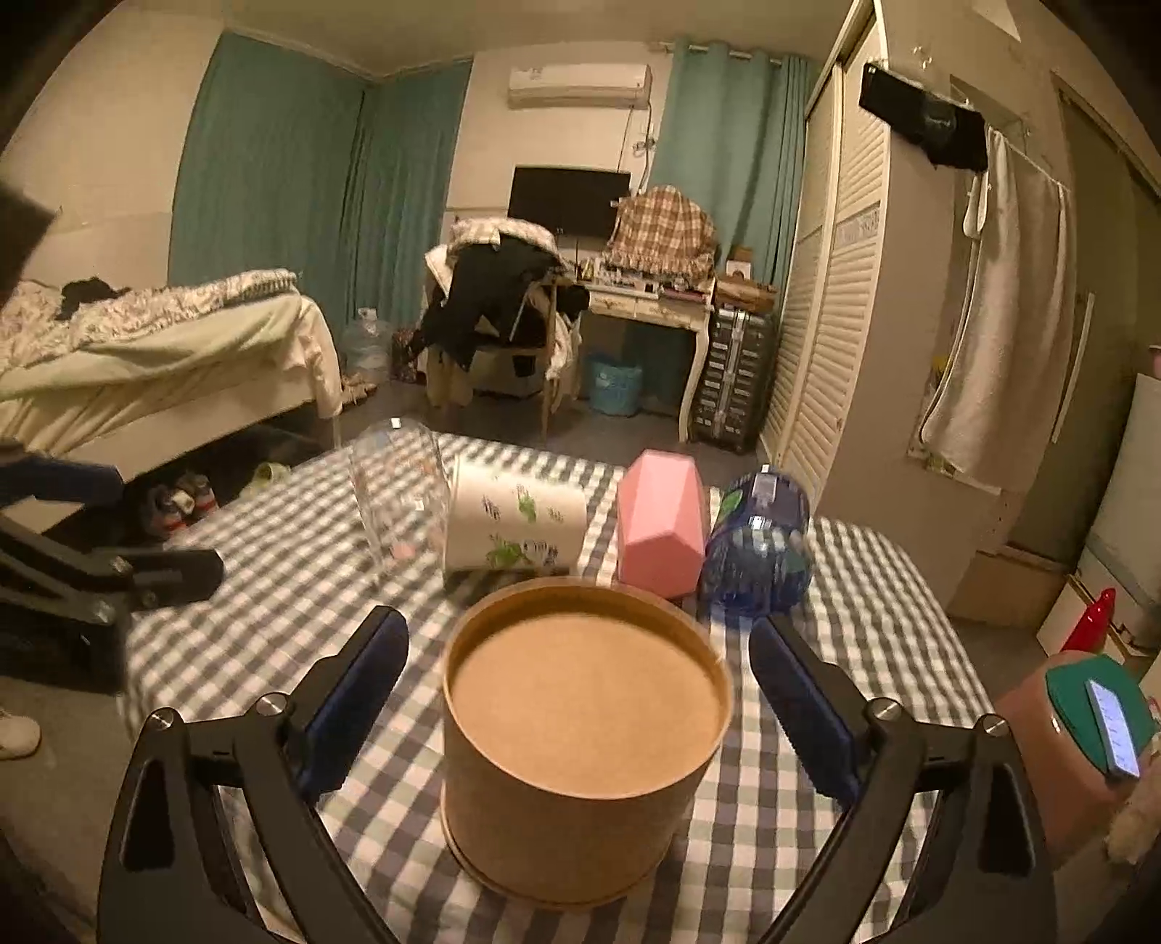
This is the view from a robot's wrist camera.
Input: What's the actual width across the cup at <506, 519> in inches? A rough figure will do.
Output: 2
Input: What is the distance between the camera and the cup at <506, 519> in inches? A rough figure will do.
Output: 10
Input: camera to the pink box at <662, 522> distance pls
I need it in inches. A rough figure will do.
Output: 10
